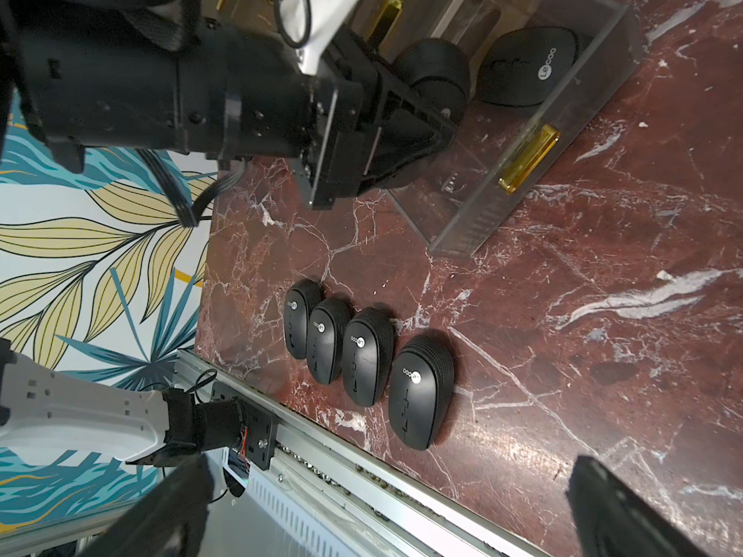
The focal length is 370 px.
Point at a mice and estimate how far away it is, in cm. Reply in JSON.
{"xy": [532, 55], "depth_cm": 27.5}
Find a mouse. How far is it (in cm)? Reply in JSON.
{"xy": [422, 367], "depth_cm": 32.8}
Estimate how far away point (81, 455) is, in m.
0.682
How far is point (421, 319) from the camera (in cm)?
37.3
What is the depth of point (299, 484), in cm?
46.4
